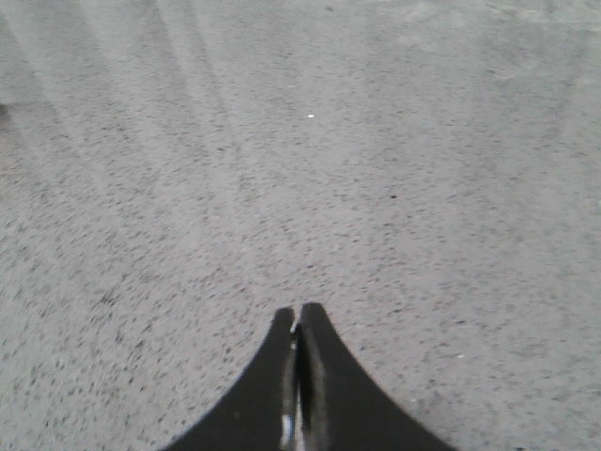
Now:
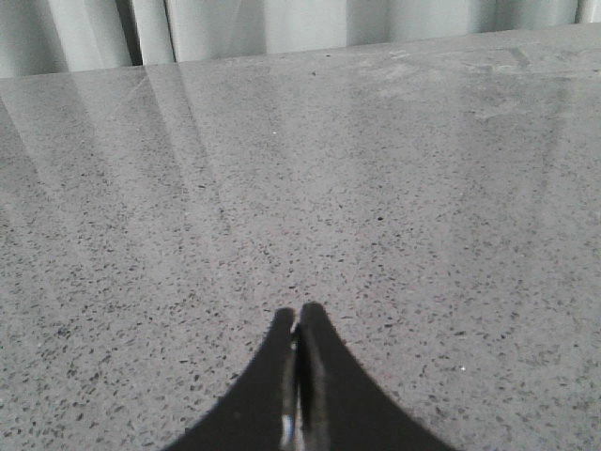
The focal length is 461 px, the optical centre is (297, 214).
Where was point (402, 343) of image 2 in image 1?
[408, 329]
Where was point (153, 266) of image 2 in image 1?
[182, 236]
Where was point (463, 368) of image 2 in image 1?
[461, 356]
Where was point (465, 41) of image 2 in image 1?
out of view
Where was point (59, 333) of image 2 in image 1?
[104, 300]
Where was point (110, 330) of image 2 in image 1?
[149, 300]
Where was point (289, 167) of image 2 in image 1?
[306, 131]
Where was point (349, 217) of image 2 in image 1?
[364, 193]
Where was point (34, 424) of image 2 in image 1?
[92, 384]
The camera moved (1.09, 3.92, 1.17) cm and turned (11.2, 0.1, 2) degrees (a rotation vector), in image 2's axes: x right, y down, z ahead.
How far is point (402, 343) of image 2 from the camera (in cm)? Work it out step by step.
Same point in image 1: (408, 329)
Lens distortion: small
Corrected for the turn = (408, 329) rotated by (-11.2, -0.1, -2) degrees = (421, 427)
Shift in y = 427 - 343 = 84 px
Pixels from centre = 427 - 214 = 213 px
Depth = (focal length × move down - pixels from centre × move ahead) / shift = (461 × 3.92 - 213 × 1.17) / 84 = (1807.12 - 249.21) / 84 = 1557.91 / 84 = 18.5 cm
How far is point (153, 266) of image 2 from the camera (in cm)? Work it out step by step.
Same point in image 1: (182, 236)
Lens distortion: small
Corrected for the turn = (182, 236) rotated by (-11.2, -0.1, -2) degrees = (180, 333)
Shift in y = 333 - 266 = 67 px
Pixels from centre = 333 - 214 = 119 px
Depth = (focal length × move down - pixels from centre × move ahead) / shift = (461 × 3.92 - 119 × 1.17) / 67 = (1807.12 - 139.23) / 67 = 1667.89 / 67 = 24.9 cm
